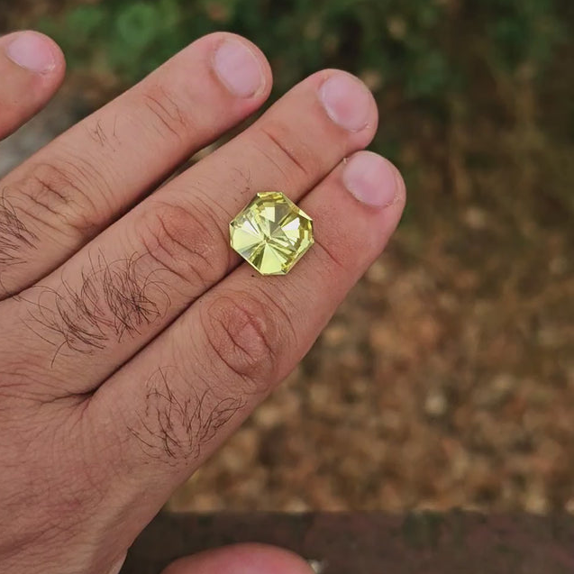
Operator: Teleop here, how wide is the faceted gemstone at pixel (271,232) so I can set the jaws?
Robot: 1.6 cm
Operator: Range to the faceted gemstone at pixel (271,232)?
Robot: 23.9 cm
